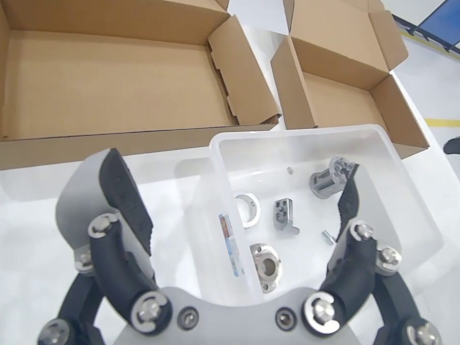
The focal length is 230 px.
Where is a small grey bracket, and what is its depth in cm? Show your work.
Pixel: (282, 211)
Opposite edges: (280, 200), (288, 232)
Apparent size = sqrt((288 - 280)**2 + (232 - 200)**2) = 33 px
Actual size ~ 4.5 cm
Distance = focal length * actual size / apparent size = 230 * 4.5 / 33 = 31.4 cm
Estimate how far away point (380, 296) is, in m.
0.080
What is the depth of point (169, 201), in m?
0.285
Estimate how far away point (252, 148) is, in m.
0.282
